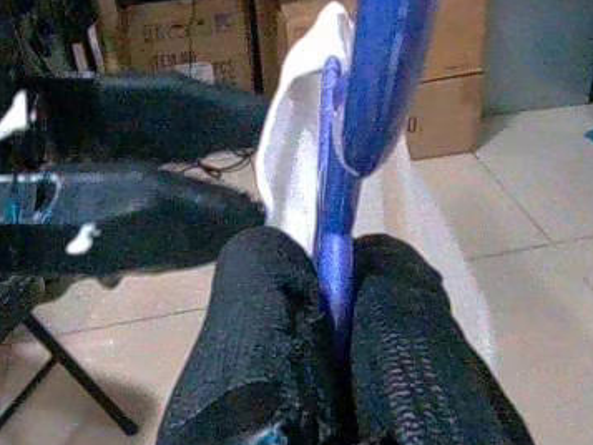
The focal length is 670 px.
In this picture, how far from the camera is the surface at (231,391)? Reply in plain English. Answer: 6.3 cm or so.
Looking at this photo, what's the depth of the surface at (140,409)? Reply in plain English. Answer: Approximately 104.7 cm.
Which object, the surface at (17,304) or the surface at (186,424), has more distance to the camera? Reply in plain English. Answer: The surface at (17,304) is farther.
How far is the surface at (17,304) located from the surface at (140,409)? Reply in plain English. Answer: Close to 30.5 cm.
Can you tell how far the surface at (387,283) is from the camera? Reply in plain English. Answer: 7.9 cm, roughly.
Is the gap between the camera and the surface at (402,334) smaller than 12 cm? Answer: Yep.
